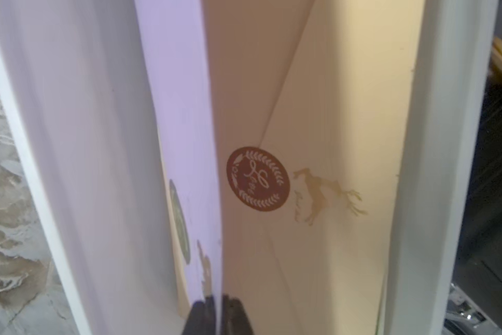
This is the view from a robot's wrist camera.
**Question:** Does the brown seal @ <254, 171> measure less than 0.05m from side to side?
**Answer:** Yep.

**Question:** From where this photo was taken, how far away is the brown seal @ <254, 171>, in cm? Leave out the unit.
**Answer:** 14.2

